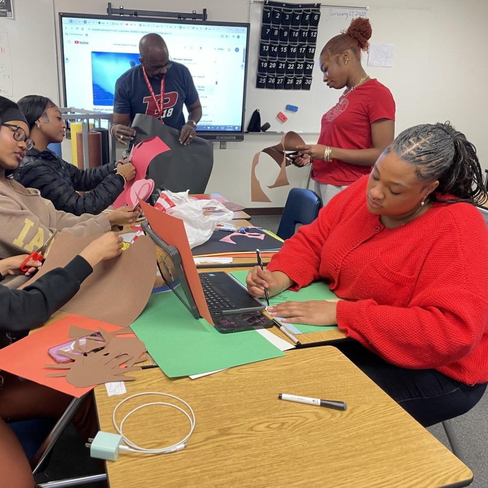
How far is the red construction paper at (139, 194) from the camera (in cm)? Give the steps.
Opposite edges: (126, 201), (154, 184)
True span ≈ 16.8 cm
Apparent span = √((154 − 126)² + (201 − 184)²) = 33 px
Focal length ≈ 440 px
Depth = focal length × true span ÷ apparent span = 440 × 16.8 ÷ 33 = 224.0 cm
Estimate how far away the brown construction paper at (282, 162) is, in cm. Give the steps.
Opposite edges: (289, 131), (260, 202)
True span ≈ 37.7 cm
Apparent span = √((289 − 260)² + (202 − 131)²) = 77 px
Depth = focal length × true span ÷ apparent span = 440 × 37.7 ÷ 77 = 215.4 cm
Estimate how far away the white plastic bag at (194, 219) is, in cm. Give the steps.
Opposite edges: (161, 191), (205, 242)
True span ≈ 30.4 cm
Apparent span = √((205 − 161)² + (242 − 191)²) = 67 px
Depth = focal length × true span ÷ apparent span = 440 × 30.4 ÷ 67 = 199.6 cm
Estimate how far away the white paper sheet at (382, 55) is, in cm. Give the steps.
Opposite edges: (368, 56), (393, 56)
True span ≈ 28.2 cm
Apparent span = 393 − 368 = 25 px
Depth = focal length × true span ÷ apparent span = 440 × 28.2 ÷ 25 = 496.3 cm
